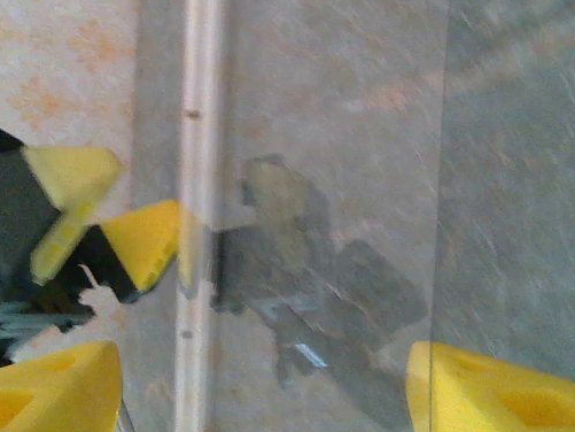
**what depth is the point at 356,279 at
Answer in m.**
Approx. 0.187 metres.

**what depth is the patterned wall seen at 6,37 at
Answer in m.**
Approx. 0.465 metres.

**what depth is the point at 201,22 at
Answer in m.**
Approx. 0.261 metres.

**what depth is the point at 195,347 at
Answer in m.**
Approx. 0.301 metres.

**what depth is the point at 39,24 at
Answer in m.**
Approx. 0.478 metres.

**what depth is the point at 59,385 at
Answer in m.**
Approx. 0.071 metres.

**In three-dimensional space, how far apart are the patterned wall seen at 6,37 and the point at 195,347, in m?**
Approx. 0.412 metres.

